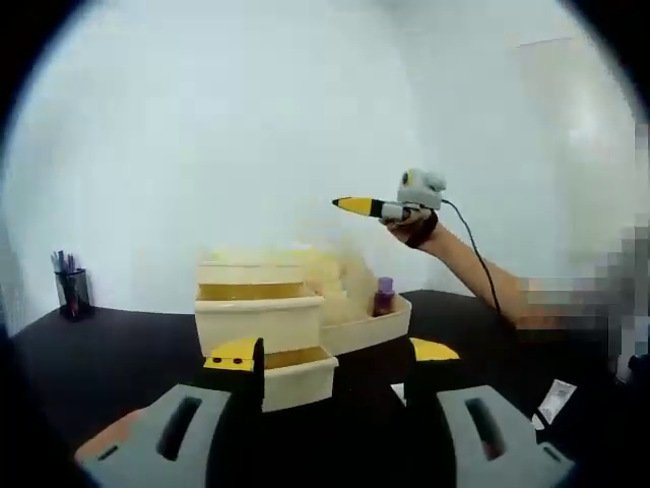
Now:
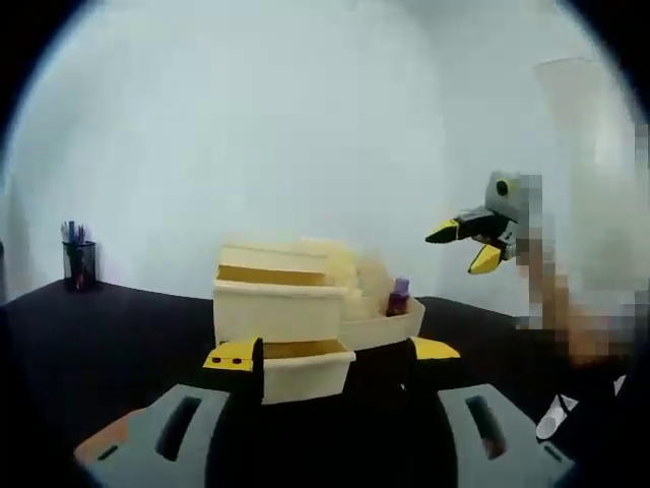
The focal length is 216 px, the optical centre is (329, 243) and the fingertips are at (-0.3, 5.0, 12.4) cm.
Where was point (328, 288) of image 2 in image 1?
[304, 298]
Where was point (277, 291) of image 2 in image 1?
[257, 305]
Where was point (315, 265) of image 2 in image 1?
[291, 275]
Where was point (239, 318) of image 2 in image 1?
[222, 336]
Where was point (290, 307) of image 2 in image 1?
[269, 320]
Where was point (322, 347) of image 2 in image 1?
[305, 355]
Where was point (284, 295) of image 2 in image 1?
[263, 308]
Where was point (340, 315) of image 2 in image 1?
[320, 323]
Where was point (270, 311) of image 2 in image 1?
[251, 326]
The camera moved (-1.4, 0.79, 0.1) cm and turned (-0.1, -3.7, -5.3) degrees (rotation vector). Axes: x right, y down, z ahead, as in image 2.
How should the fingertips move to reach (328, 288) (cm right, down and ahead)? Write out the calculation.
In image 1: (304, 298)
Lens distortion: small
With the camera's turn undone = (304, 298) rotated by (0.1, 3.7, 5.3) degrees = (313, 295)
Disparity in x = 313 - 328 = -15 px
Pixels from centre = 313 - 329 = -16 px
Depth = (focal length × move right - pixels from centre × move ahead) / disparity = (216 × (-1.4) - (-16) × 0.1) / (-15) = (-302.4 - (-1.6)) / (-15) = -300.8 / (-15) = 20.1 cm
Right of the camera = (x - centre x) × depth / focal length = (328 - 329) × 20.1 / 216 = -0.1 cm
Down from the camera = (y - centre y) × depth / focal length = (288 - 243) × 20.1 / 216 = 4.2 cm
From the fingertips = (right, down, depth) - fingertips = (-0.1, 4.2, 20.1) - (-0.3, 5.0, 12.4) = (0.2, -0.8, 7.7) cm
Would the fingertips close on that exact spot? no
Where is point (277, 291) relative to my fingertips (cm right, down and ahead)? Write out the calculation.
In image 1: (257, 305)
Lens distortion: too large to triangulate
Depth ≈ 17.9 cm
Right of the camera ≈ -4.5 cm
Down from the camera ≈ 4.1 cm
From the fingertips = (right, down, depth) - fingertips = (-4.5, 4.1, 17.9) - (-0.3, 5.0, 12.4) = (-4.2, -0.9, 5.5) cm
Would the fingertips close on that exact spot? no
